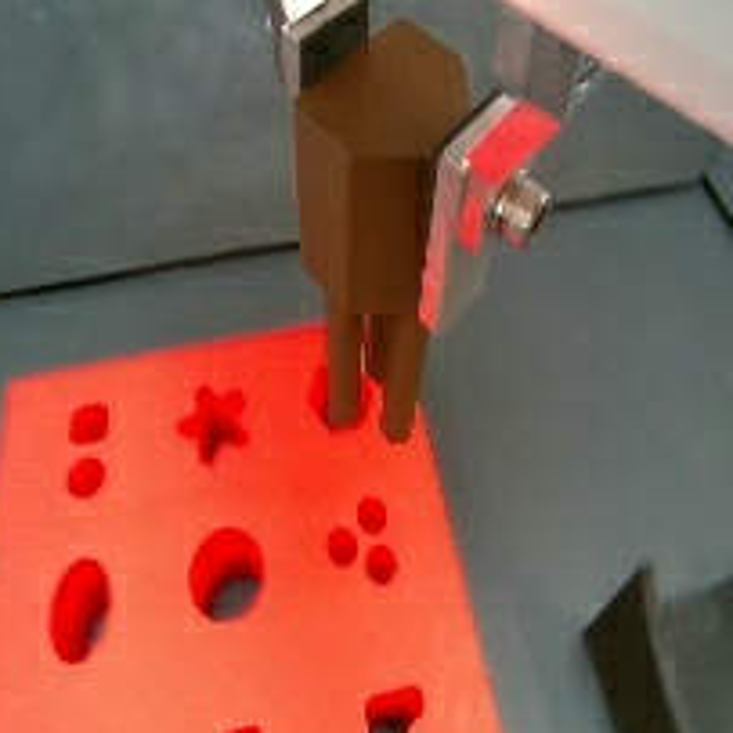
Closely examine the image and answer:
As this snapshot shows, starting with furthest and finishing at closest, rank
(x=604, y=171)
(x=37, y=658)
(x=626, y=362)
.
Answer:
(x=604, y=171), (x=626, y=362), (x=37, y=658)

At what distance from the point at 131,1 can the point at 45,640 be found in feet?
1.027

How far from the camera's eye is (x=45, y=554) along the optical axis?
0.269 metres

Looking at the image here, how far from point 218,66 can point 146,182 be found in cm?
8.2

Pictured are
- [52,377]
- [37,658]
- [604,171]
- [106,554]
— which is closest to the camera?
[37,658]

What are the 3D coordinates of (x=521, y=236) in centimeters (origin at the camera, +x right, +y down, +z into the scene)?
(2.9, -1.9, 10.8)

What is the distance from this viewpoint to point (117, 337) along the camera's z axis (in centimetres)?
39.1

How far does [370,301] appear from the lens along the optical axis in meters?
0.144

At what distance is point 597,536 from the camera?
34.6 cm

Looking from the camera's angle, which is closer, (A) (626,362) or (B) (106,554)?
(B) (106,554)

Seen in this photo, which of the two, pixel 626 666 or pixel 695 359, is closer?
pixel 626 666

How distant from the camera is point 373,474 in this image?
299 millimetres

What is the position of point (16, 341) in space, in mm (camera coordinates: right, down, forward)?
(-245, -13, 385)

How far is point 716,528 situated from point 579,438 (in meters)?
0.087

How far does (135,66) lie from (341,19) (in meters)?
0.319

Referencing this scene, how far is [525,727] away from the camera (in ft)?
0.971

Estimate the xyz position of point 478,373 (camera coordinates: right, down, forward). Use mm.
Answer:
(77, 4, 396)

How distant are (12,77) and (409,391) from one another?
361mm

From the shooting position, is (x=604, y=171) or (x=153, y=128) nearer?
(x=153, y=128)

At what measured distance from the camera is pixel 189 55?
0.395 meters

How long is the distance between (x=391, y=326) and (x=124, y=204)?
310mm

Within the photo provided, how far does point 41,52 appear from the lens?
37.5 centimetres

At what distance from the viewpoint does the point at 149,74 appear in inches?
15.41
